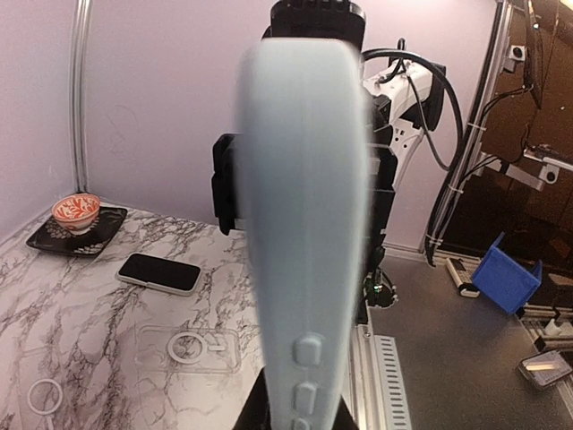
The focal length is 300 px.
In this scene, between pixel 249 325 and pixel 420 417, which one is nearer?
pixel 420 417

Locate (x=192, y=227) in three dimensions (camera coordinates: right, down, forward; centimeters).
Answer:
(-23.0, 1.6, 67.6)

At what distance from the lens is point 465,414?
34.6 cm

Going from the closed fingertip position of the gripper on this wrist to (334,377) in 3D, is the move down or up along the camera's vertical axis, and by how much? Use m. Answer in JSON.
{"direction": "up", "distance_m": 0.025}

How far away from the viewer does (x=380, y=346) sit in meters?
0.461

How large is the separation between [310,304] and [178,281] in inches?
20.01

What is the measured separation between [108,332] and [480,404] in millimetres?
592

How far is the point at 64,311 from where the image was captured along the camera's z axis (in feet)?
1.248

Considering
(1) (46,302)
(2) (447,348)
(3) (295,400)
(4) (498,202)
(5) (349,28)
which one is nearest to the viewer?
(3) (295,400)

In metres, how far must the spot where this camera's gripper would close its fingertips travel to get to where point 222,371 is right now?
0.332

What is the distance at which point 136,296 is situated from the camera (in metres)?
0.456

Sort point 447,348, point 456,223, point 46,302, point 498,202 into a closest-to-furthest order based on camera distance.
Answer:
1. point 46,302
2. point 447,348
3. point 456,223
4. point 498,202

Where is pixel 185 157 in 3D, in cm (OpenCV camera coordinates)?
(-26.7, -16.0, 71.7)

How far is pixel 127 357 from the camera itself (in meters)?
0.351

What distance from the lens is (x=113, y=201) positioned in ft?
2.602

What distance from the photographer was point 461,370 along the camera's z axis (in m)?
0.423

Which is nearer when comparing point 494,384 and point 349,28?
point 349,28

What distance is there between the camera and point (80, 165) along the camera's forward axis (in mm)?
730

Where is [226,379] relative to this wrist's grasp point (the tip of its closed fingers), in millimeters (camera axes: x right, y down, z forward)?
(-90, 159, 269)

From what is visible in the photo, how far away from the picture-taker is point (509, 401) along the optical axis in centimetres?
36.0

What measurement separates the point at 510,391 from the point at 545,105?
0.646 meters

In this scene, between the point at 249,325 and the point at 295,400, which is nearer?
the point at 295,400

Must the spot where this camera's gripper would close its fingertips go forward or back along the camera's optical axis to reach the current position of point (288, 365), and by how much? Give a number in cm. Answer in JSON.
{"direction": "back", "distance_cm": 4.4}

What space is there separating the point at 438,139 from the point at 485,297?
0.403m

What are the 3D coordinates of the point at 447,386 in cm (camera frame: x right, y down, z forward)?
(25.0, 26.6, 39.4)

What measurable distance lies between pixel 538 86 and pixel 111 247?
97.9 centimetres

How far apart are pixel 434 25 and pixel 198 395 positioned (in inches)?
31.88
